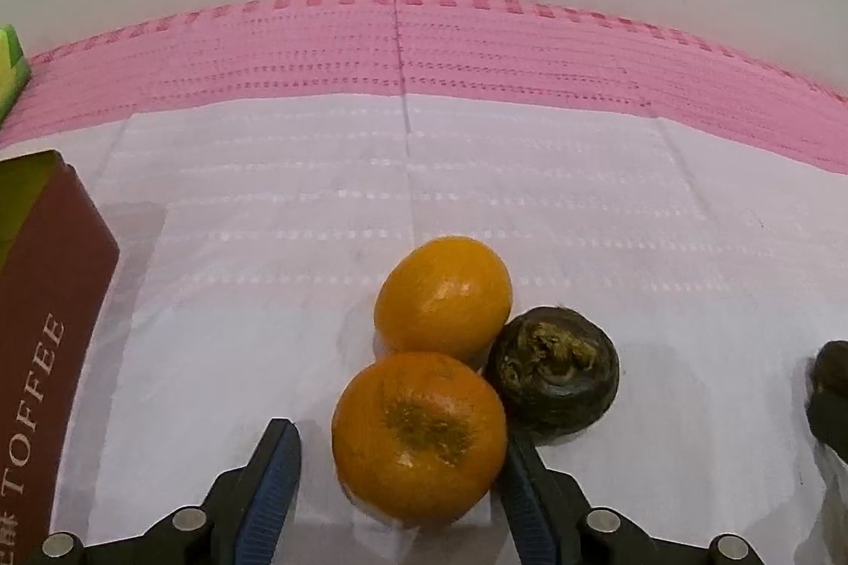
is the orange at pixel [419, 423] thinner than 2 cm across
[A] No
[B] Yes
[A] No
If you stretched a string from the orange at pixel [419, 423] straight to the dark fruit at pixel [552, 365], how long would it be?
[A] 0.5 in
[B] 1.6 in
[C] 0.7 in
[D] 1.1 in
[B] 1.6 in
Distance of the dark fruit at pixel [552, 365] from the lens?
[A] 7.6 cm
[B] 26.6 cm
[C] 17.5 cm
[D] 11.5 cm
[D] 11.5 cm
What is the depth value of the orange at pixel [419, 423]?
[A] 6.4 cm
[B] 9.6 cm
[B] 9.6 cm
